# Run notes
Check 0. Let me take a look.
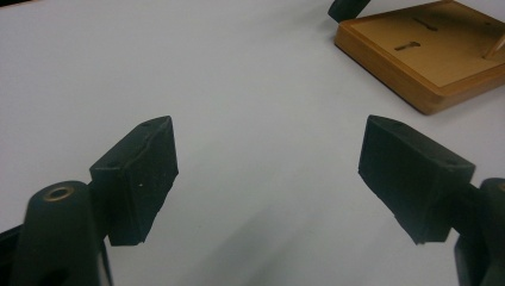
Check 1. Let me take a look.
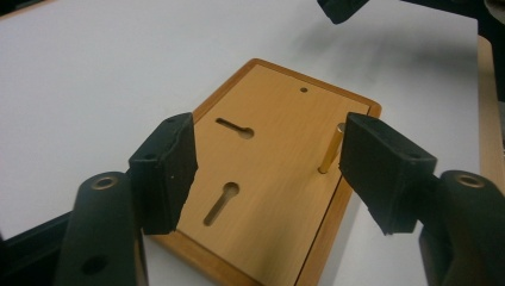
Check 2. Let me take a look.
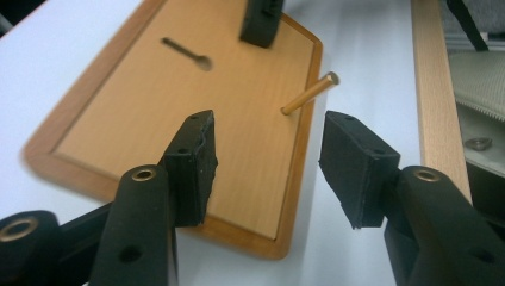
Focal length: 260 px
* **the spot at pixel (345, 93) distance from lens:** 20.3 centimeters
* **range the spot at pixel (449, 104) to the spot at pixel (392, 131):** 6.2 centimeters
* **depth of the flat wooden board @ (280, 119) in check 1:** 20.4 centimeters
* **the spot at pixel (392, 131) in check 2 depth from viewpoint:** 17.9 centimeters
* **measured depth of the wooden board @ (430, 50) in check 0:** 24.4 centimeters
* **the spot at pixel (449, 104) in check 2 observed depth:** 19.8 centimeters
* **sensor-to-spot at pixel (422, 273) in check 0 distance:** 13.3 centimeters
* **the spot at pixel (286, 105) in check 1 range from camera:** 21.6 centimeters
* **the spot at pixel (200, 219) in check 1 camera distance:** 15.3 centimeters
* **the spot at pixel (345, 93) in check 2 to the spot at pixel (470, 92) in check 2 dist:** 11.9 centimeters
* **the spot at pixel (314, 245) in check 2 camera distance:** 14.6 centimeters
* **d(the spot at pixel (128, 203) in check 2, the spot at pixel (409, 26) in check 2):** 26.9 centimeters
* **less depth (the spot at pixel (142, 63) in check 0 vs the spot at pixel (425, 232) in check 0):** the spot at pixel (425, 232) in check 0
